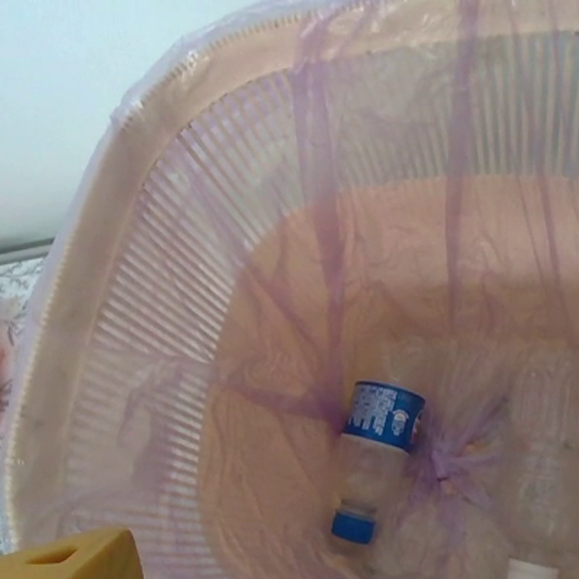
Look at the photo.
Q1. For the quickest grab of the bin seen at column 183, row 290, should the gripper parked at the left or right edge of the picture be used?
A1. left

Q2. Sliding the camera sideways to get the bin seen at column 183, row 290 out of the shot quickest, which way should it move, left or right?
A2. right

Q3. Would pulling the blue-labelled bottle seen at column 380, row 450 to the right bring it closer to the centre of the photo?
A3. no

